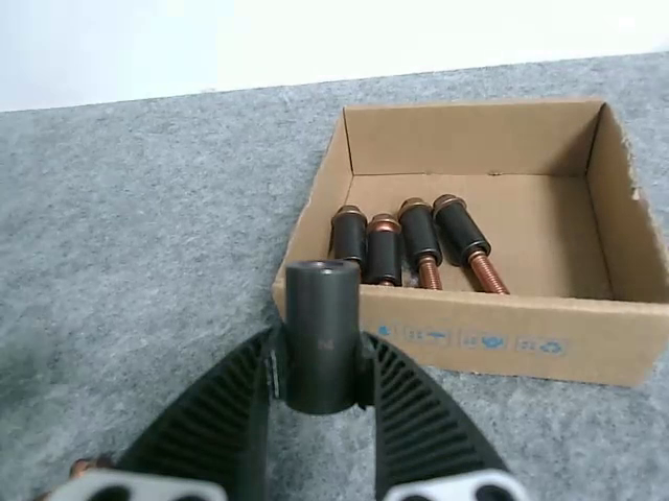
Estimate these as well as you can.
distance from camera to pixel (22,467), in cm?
20.6
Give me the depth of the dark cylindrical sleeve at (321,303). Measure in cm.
11.6
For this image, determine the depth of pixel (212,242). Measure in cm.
29.6
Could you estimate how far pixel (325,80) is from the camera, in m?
0.436
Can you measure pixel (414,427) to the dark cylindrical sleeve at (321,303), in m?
0.038
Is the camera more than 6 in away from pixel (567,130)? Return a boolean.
True
